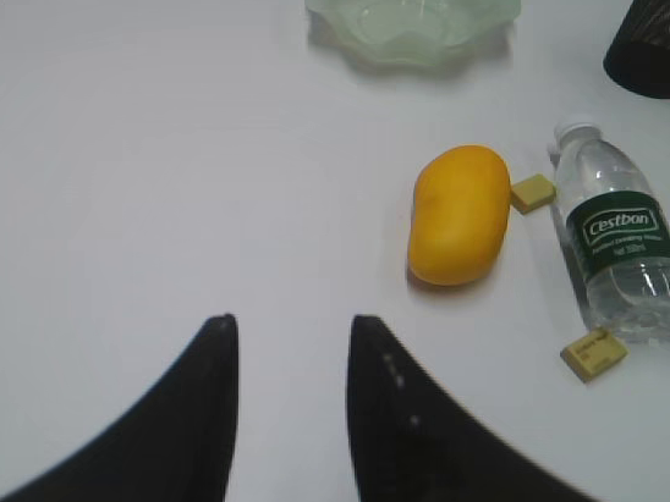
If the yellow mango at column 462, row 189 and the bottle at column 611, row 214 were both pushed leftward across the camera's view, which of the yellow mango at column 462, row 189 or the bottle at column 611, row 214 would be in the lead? the yellow mango
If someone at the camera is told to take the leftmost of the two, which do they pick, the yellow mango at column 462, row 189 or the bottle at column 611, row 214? the yellow mango
